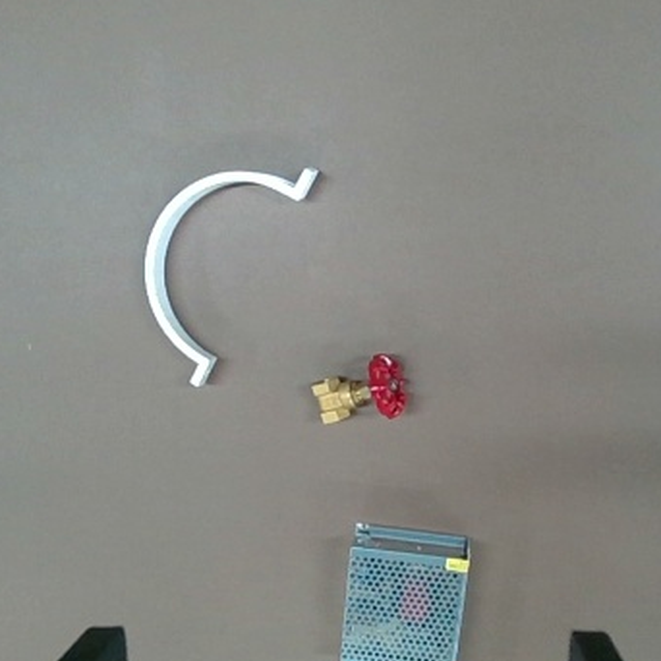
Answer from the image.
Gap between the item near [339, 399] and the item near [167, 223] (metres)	0.08
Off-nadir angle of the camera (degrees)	10
